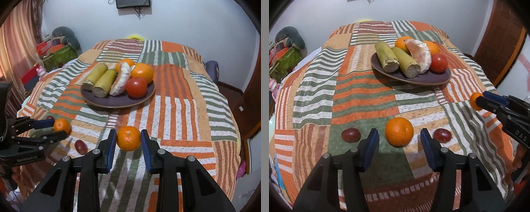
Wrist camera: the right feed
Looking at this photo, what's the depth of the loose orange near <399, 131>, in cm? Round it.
Approximately 11 centimetres.
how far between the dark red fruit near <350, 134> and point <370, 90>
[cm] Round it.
Roughly 9 centimetres.
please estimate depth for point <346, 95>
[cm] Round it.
Roughly 16 centimetres from the viewpoint.
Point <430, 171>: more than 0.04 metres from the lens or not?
yes
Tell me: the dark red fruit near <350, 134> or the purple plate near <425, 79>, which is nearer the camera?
Pretty sure it's the dark red fruit.
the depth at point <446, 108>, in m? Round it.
That's 0.17 metres.
